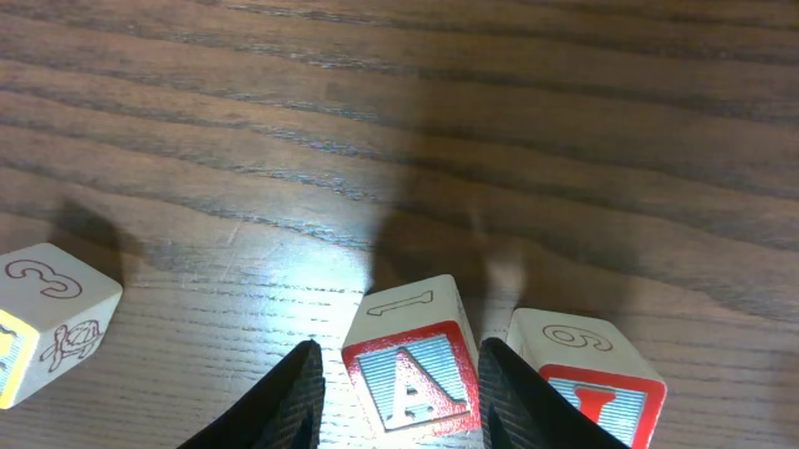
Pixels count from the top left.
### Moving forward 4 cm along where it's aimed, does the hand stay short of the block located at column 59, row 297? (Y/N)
N.

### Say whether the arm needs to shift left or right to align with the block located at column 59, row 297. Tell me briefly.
I'm going with left.

